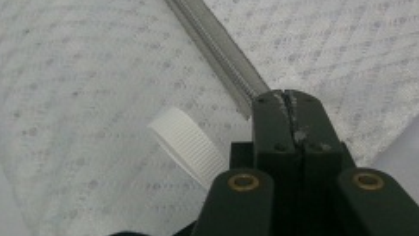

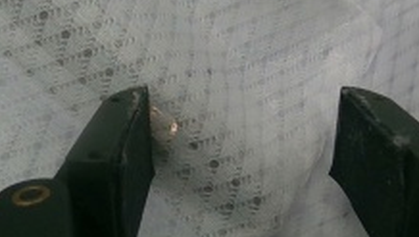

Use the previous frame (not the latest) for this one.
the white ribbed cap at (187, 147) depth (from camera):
0.090 m
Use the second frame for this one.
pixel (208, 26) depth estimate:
0.145 m
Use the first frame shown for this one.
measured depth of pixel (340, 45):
0.098 m
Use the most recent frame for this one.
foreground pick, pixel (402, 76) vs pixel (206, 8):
pixel (402, 76)
